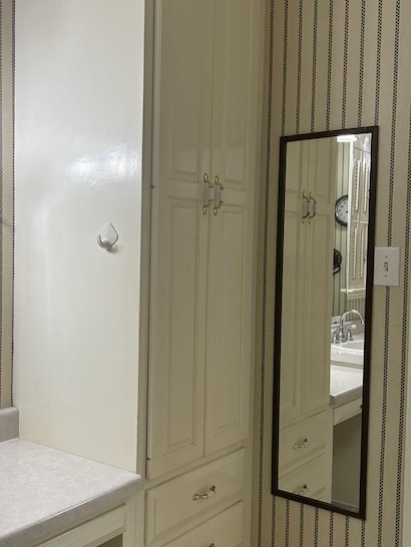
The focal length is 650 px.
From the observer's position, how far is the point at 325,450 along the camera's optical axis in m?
2.25

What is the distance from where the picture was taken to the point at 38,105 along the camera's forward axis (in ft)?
6.63

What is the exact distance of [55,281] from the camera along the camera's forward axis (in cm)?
199

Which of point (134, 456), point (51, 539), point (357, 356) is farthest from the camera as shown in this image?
point (357, 356)

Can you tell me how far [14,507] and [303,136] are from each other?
1477mm

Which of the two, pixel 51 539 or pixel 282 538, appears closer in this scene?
pixel 51 539

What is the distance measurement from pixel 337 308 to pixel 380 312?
0.46 ft

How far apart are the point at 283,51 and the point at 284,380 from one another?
114 cm

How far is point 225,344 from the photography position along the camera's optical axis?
216 centimetres

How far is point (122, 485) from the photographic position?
1.74m

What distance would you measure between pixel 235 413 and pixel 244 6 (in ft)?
4.45

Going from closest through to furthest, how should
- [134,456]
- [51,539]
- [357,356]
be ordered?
[51,539], [134,456], [357,356]

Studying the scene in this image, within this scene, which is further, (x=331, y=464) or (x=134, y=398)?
(x=331, y=464)

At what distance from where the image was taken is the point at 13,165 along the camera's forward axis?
2.10 metres

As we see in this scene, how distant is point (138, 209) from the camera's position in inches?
71.0

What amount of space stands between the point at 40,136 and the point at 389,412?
140cm

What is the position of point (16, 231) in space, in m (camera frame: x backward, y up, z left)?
(-2.10, 0.14, 0.62)

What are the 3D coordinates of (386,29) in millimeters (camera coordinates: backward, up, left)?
(-2087, 759, -560)

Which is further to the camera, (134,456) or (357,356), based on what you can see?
(357,356)

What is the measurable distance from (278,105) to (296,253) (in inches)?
20.5

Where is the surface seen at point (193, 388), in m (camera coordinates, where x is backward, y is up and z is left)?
(-2.01, -0.35, 0.04)

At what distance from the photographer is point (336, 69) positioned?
2.18 m

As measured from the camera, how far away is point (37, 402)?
2.06 m
